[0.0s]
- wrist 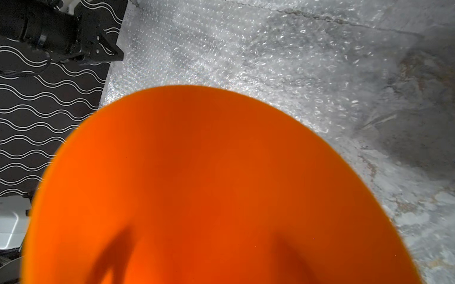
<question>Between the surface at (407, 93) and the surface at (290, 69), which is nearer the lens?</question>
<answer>the surface at (407, 93)</answer>
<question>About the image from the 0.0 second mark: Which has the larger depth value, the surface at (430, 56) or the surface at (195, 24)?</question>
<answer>the surface at (195, 24)</answer>
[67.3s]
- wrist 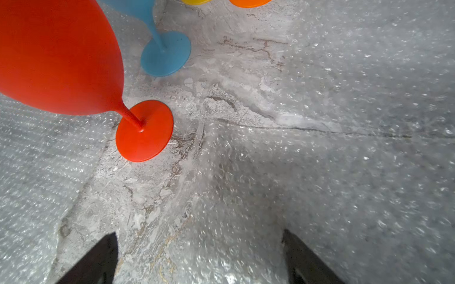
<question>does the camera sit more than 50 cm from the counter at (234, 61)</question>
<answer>no</answer>
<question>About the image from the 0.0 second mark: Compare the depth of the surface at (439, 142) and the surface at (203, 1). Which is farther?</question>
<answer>the surface at (203, 1)</answer>
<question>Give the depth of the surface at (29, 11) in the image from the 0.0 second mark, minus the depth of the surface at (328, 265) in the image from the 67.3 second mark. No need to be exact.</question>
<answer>7 cm</answer>
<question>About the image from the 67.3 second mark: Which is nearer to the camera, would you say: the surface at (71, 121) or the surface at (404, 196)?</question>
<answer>the surface at (404, 196)</answer>
